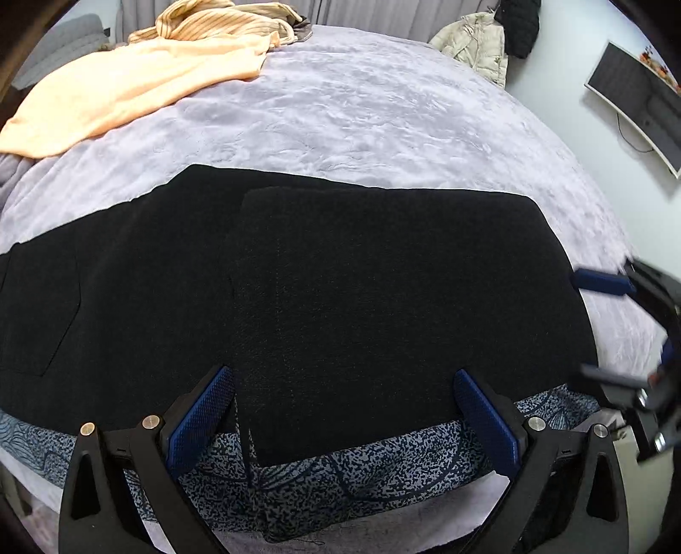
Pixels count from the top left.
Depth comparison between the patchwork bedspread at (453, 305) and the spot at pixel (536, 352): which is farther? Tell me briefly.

No patchwork bedspread in view, so I can't say.

